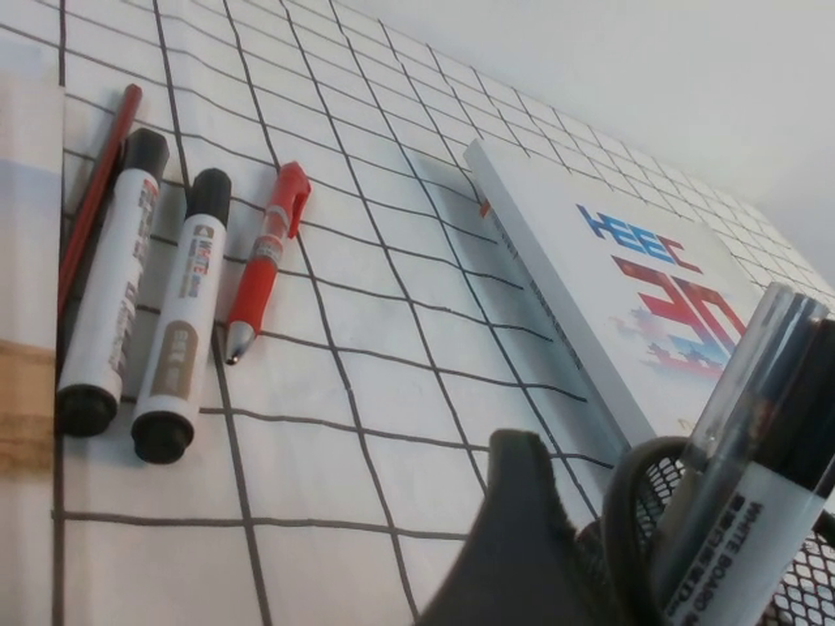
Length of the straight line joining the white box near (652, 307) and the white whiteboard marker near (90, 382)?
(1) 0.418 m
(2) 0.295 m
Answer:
(2) 0.295 m
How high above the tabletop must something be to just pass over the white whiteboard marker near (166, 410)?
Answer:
0.015 m
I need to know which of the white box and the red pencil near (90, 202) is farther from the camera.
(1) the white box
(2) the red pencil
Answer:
(1) the white box
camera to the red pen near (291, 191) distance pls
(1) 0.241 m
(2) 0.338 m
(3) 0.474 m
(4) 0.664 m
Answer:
(2) 0.338 m
